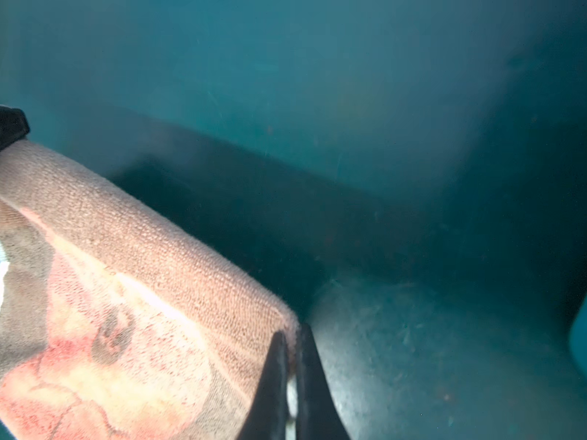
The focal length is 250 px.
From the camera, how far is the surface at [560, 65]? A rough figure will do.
Approximately 13 centimeters

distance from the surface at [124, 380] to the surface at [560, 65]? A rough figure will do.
Approximately 30 centimeters

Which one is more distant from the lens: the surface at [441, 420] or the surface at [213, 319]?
The surface at [441, 420]

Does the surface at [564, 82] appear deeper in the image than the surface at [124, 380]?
No

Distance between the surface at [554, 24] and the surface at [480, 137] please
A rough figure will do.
Approximately 6 centimeters

